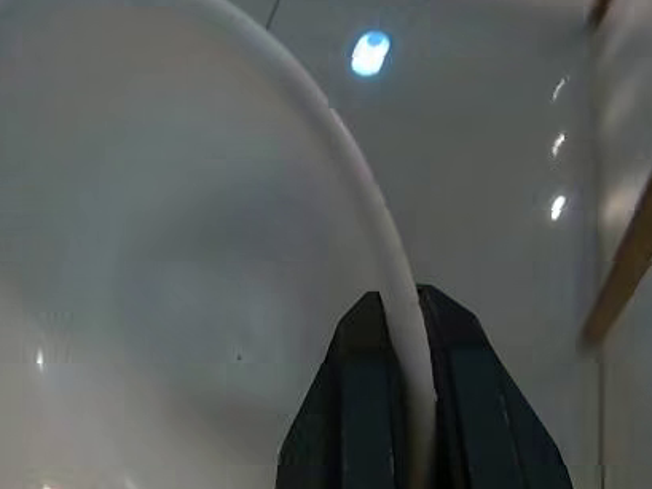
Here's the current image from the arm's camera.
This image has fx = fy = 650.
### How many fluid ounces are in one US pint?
16 fluid ounces

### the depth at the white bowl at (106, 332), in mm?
145 millimetres.

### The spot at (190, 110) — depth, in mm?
118 millimetres.

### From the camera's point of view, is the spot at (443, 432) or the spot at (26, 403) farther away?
The spot at (26, 403).

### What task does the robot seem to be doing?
It seems to be picking up or moving a white dish by its rim.

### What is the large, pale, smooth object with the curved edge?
A white bowl or plate

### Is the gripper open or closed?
Nearly closed, gripping a rim

